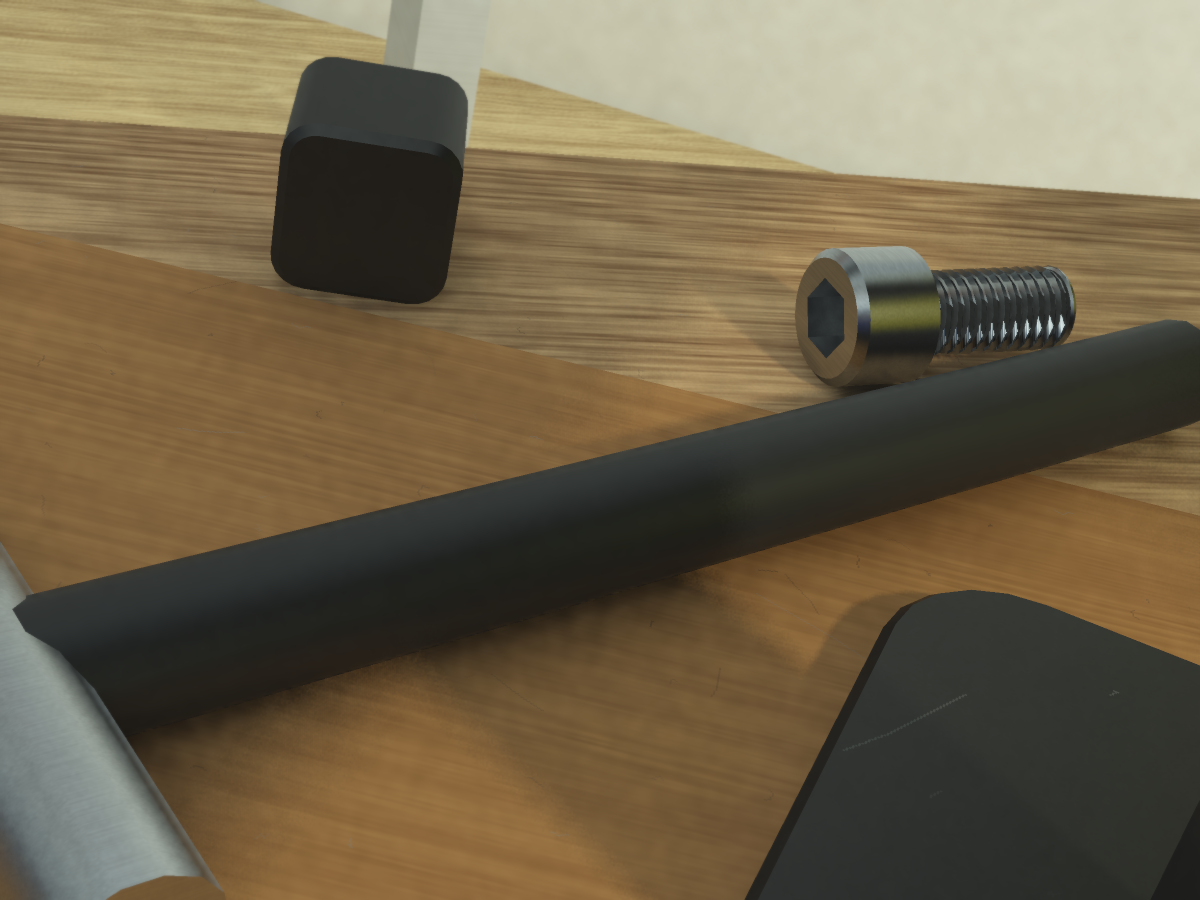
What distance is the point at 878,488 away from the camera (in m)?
0.373

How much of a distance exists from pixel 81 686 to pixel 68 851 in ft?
0.110

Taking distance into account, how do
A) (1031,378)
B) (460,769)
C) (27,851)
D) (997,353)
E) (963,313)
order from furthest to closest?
(997,353) > (963,313) > (1031,378) > (460,769) > (27,851)

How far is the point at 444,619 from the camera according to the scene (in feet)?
1.046

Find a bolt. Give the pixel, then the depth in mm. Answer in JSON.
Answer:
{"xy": [920, 313], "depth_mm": 419}

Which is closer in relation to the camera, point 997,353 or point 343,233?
point 343,233

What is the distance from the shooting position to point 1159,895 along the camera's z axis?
274 millimetres

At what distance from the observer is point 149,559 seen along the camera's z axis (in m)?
0.339

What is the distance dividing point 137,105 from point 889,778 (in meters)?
2.267

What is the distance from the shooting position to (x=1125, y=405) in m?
0.413

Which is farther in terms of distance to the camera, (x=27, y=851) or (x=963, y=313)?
(x=963, y=313)

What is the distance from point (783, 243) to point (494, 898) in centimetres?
24.2

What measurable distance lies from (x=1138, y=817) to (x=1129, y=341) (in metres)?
0.139

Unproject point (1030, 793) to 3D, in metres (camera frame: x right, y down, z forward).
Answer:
(0.071, 0.057, 0.316)

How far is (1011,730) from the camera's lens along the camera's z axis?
32.8 centimetres

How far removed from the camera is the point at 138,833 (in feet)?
0.825

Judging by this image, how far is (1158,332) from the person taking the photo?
1.407ft

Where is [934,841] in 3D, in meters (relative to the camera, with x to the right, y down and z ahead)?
(0.053, 0.062, 0.302)
